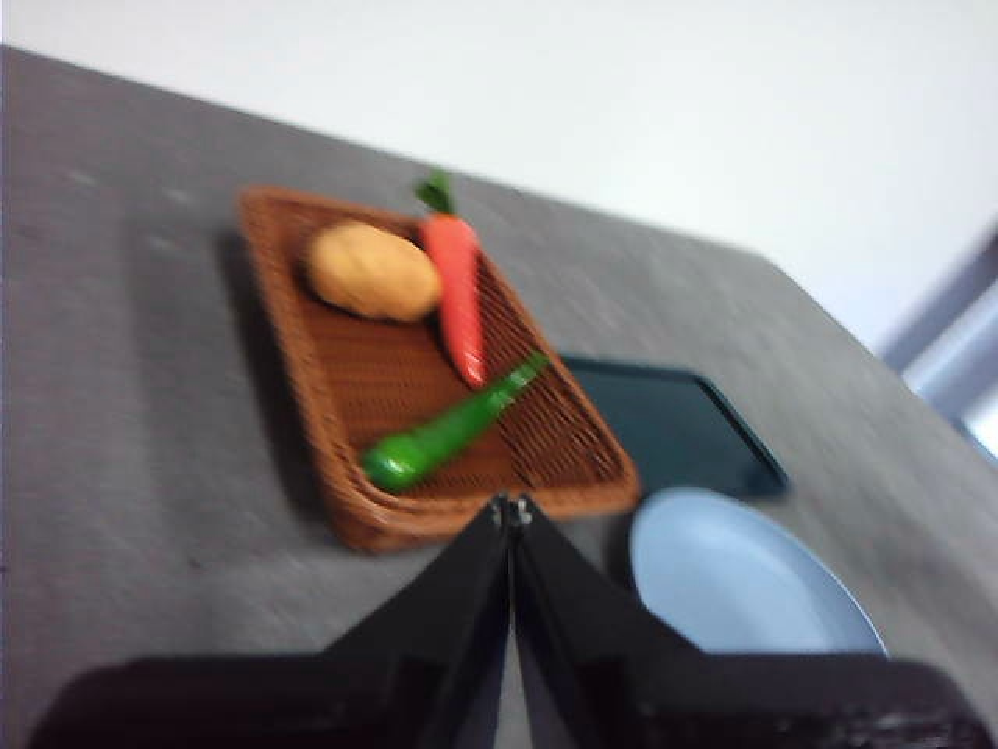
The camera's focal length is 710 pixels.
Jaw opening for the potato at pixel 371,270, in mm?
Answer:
60 mm.
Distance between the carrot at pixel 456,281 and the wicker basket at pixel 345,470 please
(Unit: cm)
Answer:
22.5 cm.
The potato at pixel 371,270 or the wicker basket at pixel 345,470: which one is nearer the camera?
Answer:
The wicker basket.
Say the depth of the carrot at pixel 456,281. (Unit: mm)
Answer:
514 mm.
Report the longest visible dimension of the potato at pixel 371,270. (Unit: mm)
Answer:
96 mm.
